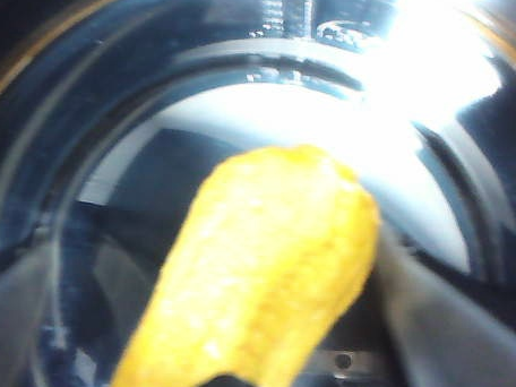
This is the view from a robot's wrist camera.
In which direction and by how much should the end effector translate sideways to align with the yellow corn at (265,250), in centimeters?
1.0 to the right
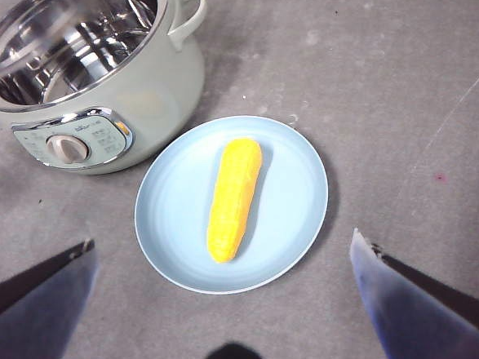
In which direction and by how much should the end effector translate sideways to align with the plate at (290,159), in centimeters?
6.8 to the right
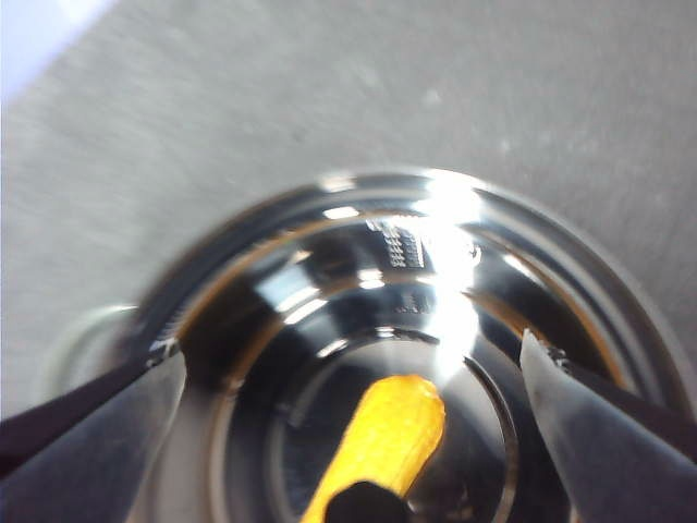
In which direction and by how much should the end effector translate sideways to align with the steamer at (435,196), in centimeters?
3.6 to the right
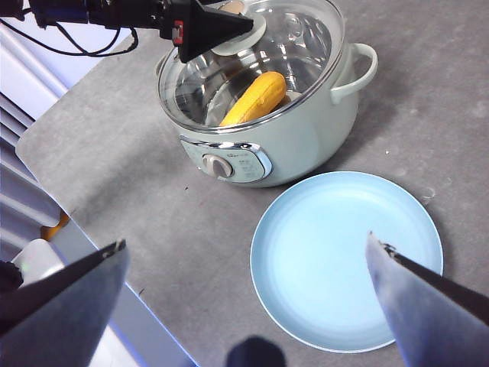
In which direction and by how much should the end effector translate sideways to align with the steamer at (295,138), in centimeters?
5.0 to the right
